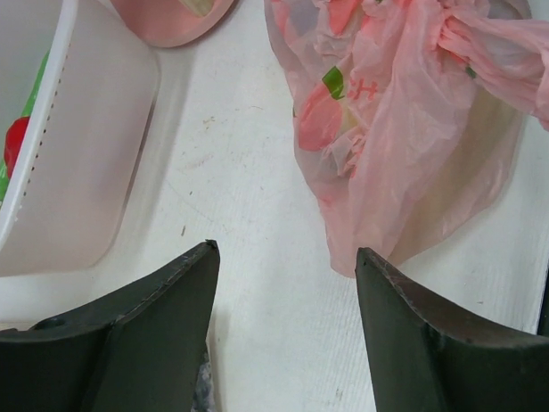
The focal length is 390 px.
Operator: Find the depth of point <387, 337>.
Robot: About 93 millimeters.
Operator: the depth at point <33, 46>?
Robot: About 548 millimeters.
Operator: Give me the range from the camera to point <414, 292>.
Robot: About 92 millimeters.
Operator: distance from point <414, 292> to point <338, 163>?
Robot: About 214 millimeters.
